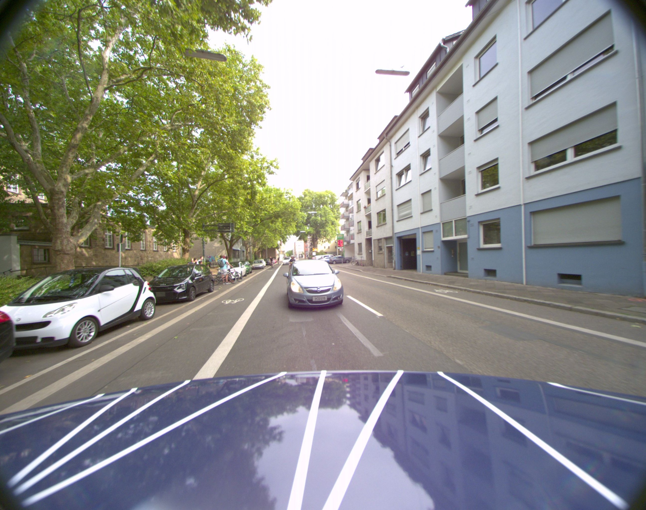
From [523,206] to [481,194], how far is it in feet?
8.09

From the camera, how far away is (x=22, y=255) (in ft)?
65.4

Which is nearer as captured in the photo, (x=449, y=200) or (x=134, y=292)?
(x=134, y=292)

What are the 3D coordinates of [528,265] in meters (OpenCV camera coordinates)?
(8.23, 0.33, 9.16)

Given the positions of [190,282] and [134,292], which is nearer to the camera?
[134,292]

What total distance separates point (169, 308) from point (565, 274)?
14236 millimetres

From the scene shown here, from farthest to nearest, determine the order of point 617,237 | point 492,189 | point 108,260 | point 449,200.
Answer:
point 108,260
point 449,200
point 492,189
point 617,237

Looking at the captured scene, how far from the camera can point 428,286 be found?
12.0 meters

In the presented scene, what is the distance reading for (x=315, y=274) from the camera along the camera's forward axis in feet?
27.3

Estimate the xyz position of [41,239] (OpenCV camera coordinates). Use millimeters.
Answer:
(-28904, -1797, 23217)

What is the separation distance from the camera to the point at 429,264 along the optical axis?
15701 mm

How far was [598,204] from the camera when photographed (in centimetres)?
712

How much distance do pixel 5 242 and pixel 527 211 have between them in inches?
1441

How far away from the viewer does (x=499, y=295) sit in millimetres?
8493

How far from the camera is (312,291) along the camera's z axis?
6275 mm

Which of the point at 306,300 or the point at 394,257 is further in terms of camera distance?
the point at 394,257

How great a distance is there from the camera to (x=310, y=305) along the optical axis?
616 cm

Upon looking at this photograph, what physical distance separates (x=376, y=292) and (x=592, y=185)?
7821mm

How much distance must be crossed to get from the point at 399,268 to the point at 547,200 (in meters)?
12.5

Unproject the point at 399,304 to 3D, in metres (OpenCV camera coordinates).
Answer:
(2.50, 1.57, 7.59)

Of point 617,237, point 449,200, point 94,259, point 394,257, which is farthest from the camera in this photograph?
point 94,259

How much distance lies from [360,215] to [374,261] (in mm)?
7317

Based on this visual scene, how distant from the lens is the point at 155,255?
40.6m
